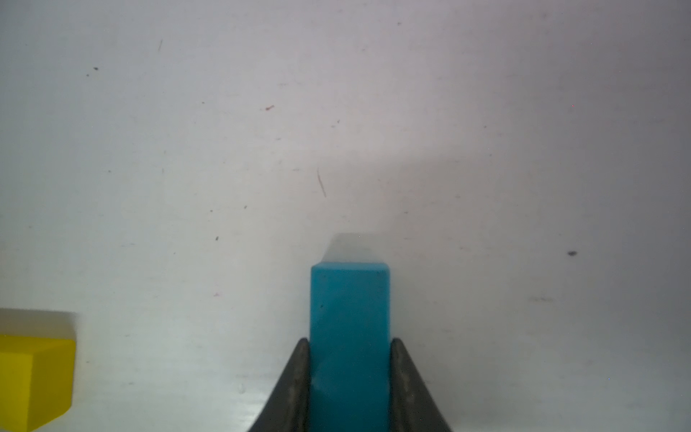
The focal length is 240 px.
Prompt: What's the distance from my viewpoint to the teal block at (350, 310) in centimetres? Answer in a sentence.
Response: From the lens, the teal block at (350, 310) is about 8.3 cm away.

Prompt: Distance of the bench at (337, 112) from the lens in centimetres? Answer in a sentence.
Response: From the viewpoint of this photo, the bench at (337, 112) is 10.4 cm away.

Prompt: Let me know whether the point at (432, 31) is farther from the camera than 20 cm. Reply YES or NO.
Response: NO

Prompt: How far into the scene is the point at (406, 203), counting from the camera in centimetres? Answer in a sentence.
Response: The camera is separated from the point at (406, 203) by 9.9 cm.

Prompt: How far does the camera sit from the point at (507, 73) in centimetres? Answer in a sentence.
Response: The estimated depth of the point at (507, 73) from the camera is 9.9 cm.

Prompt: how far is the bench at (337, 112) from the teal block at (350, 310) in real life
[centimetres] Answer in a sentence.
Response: The real-world distance between the teal block at (350, 310) and the bench at (337, 112) is approximately 7.5 cm.

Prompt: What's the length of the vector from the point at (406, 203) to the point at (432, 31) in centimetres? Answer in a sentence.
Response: The distance from the point at (406, 203) to the point at (432, 31) is 6.9 cm.

